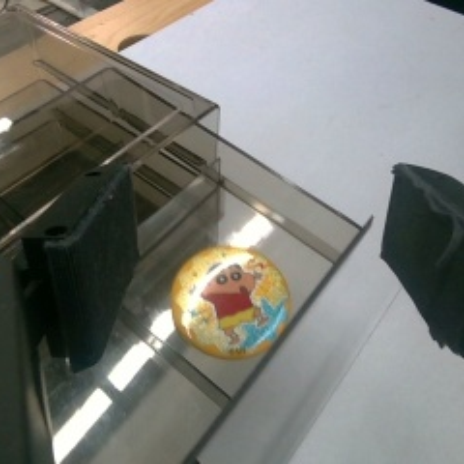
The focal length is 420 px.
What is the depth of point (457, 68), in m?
0.381
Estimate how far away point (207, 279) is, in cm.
15.6
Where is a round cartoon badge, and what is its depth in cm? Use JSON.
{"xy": [229, 289], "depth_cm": 15.4}
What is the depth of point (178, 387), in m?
0.206
